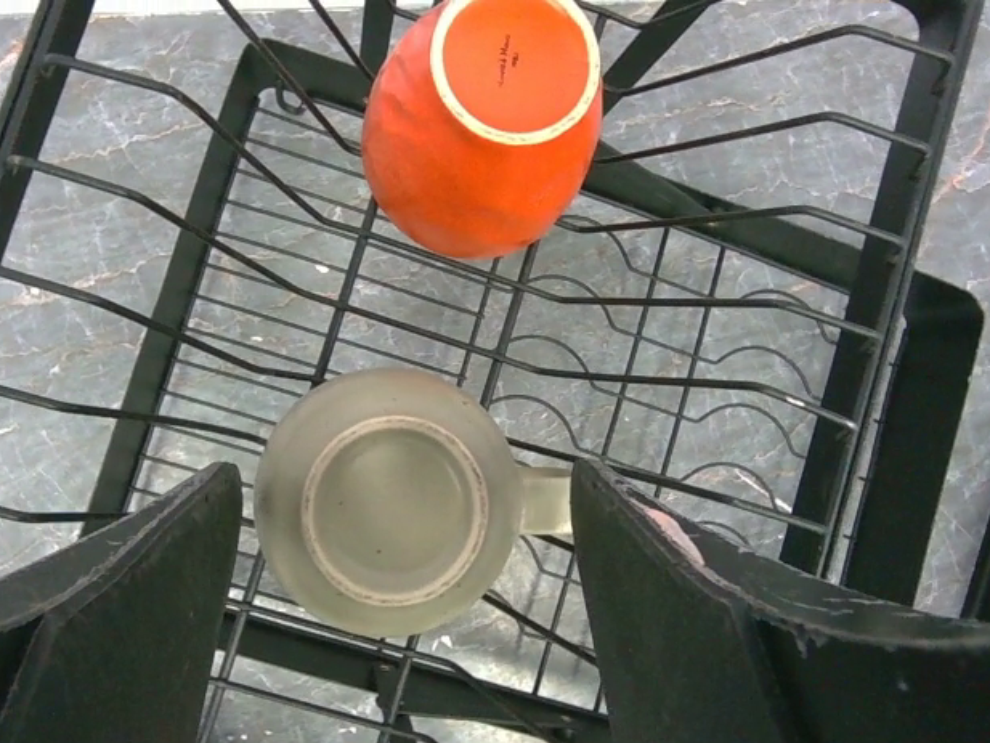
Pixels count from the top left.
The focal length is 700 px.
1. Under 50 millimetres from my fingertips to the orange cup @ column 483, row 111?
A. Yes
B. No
B. No
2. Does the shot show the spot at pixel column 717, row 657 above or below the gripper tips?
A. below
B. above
A. below
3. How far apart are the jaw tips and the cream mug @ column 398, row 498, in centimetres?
0.8 centimetres
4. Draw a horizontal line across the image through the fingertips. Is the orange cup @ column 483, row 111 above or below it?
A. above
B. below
A. above
